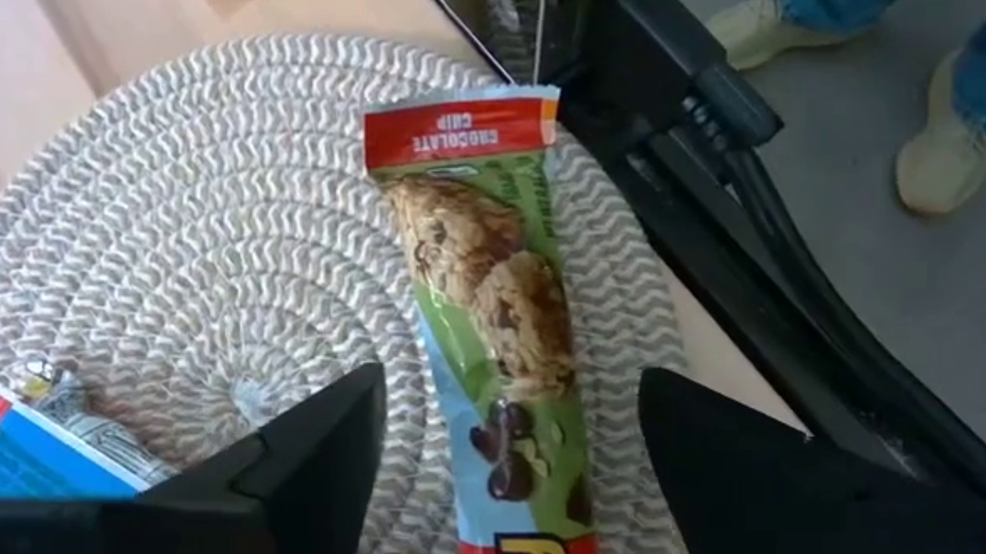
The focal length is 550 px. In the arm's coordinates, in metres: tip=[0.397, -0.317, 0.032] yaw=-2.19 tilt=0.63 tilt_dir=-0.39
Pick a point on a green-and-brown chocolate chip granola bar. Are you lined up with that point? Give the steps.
Green-and-brown chocolate chip granola bar: pixel (494, 313)
Going straight down, the gripper lands at: (525, 395)
Offset right in the picture ≈ -0.005 m
Offset up in the picture ≈ 0.015 m
Picture right, in the arm's axes = (cos(yaw), sin(yaw)) = (cos(-2.19), sin(-2.19)) = (-0.580, -0.814)
Picture up, in the arm's axes = (-sin(yaw), cos(yaw)) = (0.814, -0.580)
Move = offset right × picture right + offset up × picture up = -0.005 × (-0.580, -0.814) + 0.015 × (0.814, -0.580) = (0.015, -0.005) m
Target = tip + move = (0.397, -0.317) + (0.015, -0.005) = (0.412, -0.322) m
Length of the move = √(0.015² + (-0.005)²) = 0.016 m
Lined up (within 0.02 m)? 0.016 < 0.02, so yes
